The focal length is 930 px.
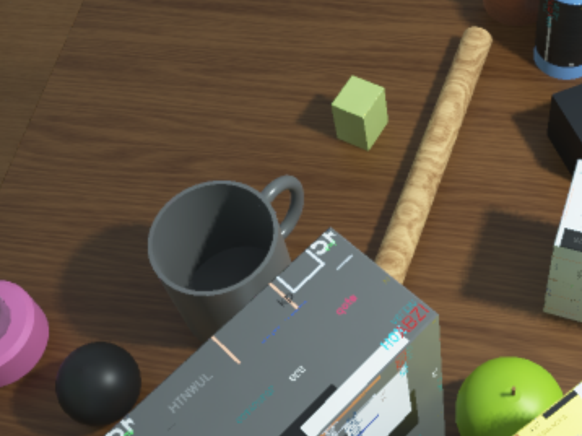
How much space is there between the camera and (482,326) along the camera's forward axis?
64.5cm

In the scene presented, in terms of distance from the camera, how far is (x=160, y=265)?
626 mm

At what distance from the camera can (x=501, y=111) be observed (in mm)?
737

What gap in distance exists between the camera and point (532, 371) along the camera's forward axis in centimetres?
56.2

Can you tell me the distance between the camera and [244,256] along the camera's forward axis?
701mm
